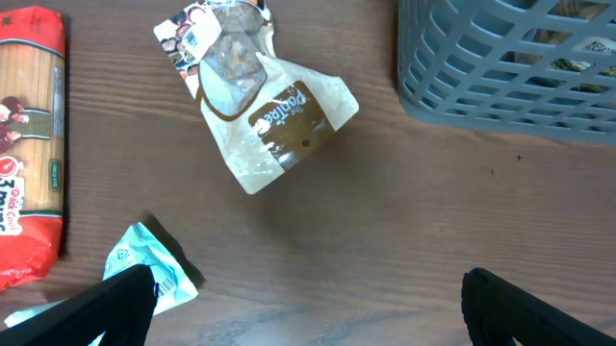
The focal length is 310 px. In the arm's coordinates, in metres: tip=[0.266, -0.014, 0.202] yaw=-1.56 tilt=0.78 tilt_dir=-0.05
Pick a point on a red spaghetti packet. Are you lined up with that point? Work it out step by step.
Red spaghetti packet: at (31, 25)
Where the gripper would land, going straight down: (294, 280)
Gap right in the picture ≈ -0.282 m
Gap up in the picture ≈ 0.251 m
Picture right, in the arm's axes = (cos(yaw), sin(yaw)) = (cos(-1.56), sin(-1.56)) = (0.011, -1.000)
Picture up, in the arm's axes = (-sin(yaw), cos(yaw)) = (1.000, 0.011)
Move = gap right × picture right + gap up × picture up = -0.282 × (0.011, -1.000) + 0.251 × (1.000, 0.011) = (0.248, 0.285) m
New position = tip + move = (0.266, -0.014) + (0.248, 0.285) = (0.514, 0.271) m
Distance to move = √(0.248² + 0.285²) = 0.378 m
Lined up (within 0.02 m)? 0.378 ≥ 0.02, so no
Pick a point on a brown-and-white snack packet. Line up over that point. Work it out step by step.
Brown-and-white snack packet: at (276, 106)
Where the gripper would land, going straight down: (294, 280)
Gap right in the picture ≈ -0.021 m
Gap up in the picture ≈ 0.163 m
Picture right, in the arm's axes = (cos(yaw), sin(yaw)) = (cos(-1.56), sin(-1.56)) = (0.011, -1.000)
Picture up, in the arm's axes = (-sin(yaw), cos(yaw)) = (1.000, 0.011)
Move = gap right × picture right + gap up × picture up = -0.021 × (0.011, -1.000) + 0.163 × (1.000, 0.011) = (0.163, 0.023) m
New position = tip + move = (0.266, -0.014) + (0.163, 0.023) = (0.429, 0.009) m
Distance to move = √(0.163² + 0.023²) = 0.165 m
Already lined up (within 0.02 m)? 0.165 ≥ 0.02, so no
